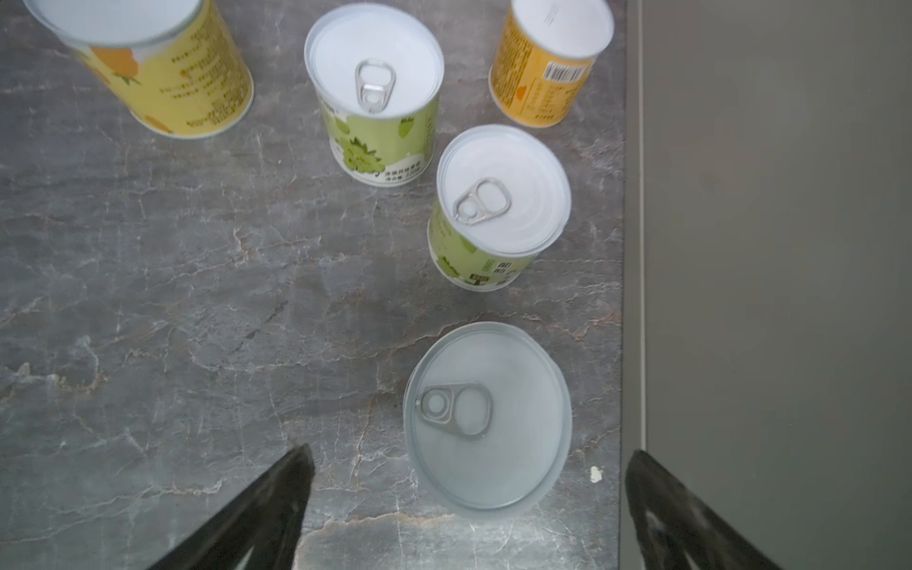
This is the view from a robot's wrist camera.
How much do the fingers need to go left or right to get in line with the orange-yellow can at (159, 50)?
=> Left: 15.2 cm
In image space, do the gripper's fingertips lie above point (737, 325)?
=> No
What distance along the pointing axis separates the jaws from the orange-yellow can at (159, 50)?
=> 13.1 cm
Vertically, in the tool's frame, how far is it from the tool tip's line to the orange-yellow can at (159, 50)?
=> Up: 11.3 cm
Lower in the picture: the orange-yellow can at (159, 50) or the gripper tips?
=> The gripper tips
